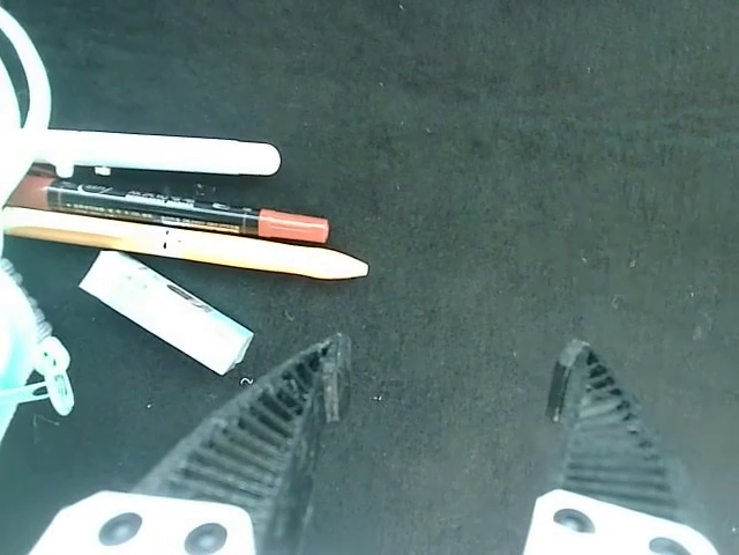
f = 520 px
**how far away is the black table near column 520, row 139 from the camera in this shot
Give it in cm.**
22 centimeters

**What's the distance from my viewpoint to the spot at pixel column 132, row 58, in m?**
0.21 meters

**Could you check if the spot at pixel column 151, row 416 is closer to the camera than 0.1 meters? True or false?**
False

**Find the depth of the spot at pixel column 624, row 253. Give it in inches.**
9 inches

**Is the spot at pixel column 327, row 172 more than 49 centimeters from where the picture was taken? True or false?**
False

